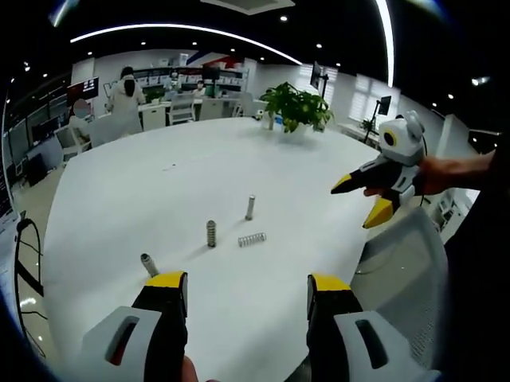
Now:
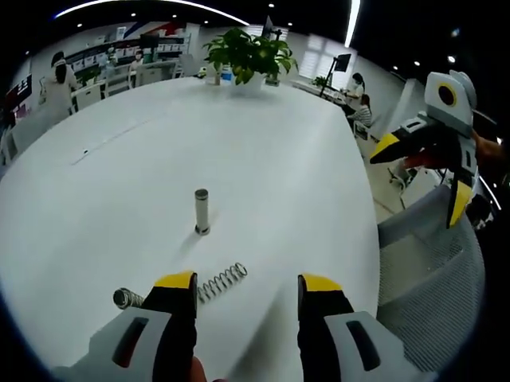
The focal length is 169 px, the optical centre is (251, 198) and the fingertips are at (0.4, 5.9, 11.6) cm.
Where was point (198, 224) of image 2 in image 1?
[246, 214]
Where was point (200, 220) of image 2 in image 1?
[248, 212]
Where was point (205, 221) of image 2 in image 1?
[251, 214]
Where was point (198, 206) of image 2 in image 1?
[250, 203]
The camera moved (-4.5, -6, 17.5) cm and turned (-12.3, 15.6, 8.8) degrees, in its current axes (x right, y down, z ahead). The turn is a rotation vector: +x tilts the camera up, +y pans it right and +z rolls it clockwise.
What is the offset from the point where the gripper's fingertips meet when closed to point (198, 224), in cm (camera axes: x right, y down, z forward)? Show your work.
In image 1: (246, 214)
Lens distortion: small
Without the rotation = (246, 214) rotated by (12.3, -15.6, -8.8) degrees = (198, 182)
Shift in y = 182 − 224 = -42 px
Pixels from centre = 182 − 198 = -16 px
Depth = (focal length × move down − pixels from centre × move ahead) ÷ shift = (169 × (-6) − (-16) × 17.5) ÷ (-42) = (-1014 − (-280)) ÷ (-42) = -734 ÷ (-42) = 17.5 cm
Right of the camera ≈ -5.7 cm
Down from the camera ≈ 2.8 cm
From the fingertips = (right, down, depth) − fingertips = (-5.7, 2.8, 17.5) − (0.4, 5.9, 11.6) = (-6.1, -3.1, 5.9) cm
Between the fingers? no
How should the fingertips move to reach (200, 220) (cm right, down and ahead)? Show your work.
In image 1: (248, 212)
Lens distortion: small
Without the rotation = (248, 212) rotated by (12.3, -15.6, -8.8) degrees = (200, 179)
Shift in y = 179 − 220 = -41 px
Pixels from centre = 179 − 198 = -19 px
Depth = (focal length × move down − pixels from centre × move ahead) ÷ shift = (169 × (-6) − (-19) × 17.5) ÷ (-41) = (-1014 − (-332.5)) ÷ (-41) = -681.5 ÷ (-41) = 16.6 cm
Right of the camera ≈ -5.1 cm
Down from the camera ≈ 2.3 cm
From the fingertips = (right, down, depth) − fingertips = (-5.1, 2.3, 16.6) − (0.4, 5.9, 11.6) = (-5.5, -3.6, 5.0) cm
Between the fingers? no
